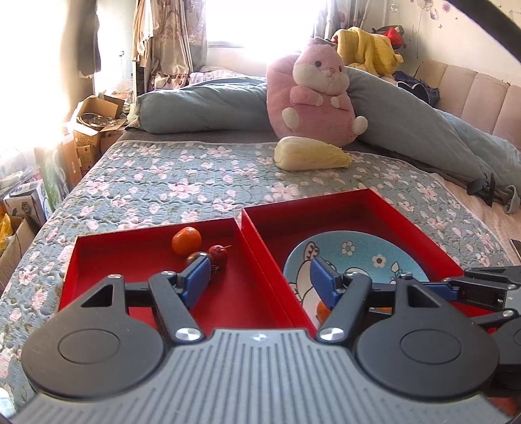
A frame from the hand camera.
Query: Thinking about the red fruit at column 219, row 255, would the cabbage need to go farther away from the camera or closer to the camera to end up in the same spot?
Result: closer
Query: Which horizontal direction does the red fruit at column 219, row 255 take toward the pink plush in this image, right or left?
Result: right
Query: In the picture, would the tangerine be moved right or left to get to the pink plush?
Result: right
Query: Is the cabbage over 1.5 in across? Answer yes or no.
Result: yes
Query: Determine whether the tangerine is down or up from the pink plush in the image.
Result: down
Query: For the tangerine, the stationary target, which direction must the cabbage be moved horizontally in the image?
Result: left
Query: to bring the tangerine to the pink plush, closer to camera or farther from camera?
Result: farther
